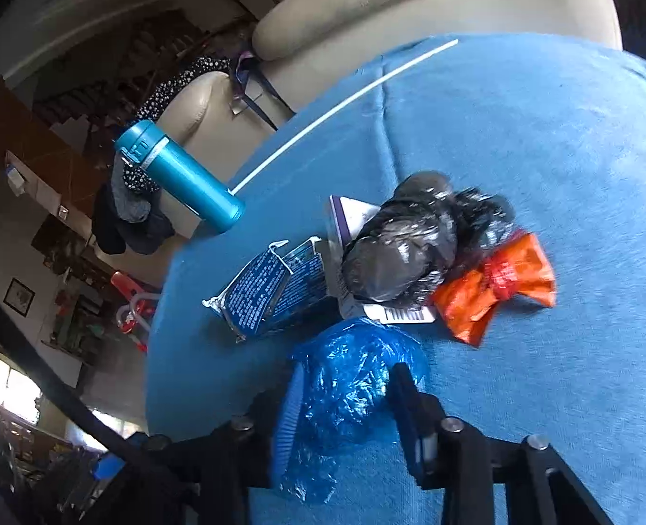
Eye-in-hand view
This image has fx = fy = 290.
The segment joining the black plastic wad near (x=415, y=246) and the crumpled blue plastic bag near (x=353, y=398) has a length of seven centimetres.
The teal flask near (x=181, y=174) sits thirty-seven centimetres from the camera.
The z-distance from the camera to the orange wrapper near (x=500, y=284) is thirteen centimetres.
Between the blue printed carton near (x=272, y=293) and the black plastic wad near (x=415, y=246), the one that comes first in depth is the black plastic wad.
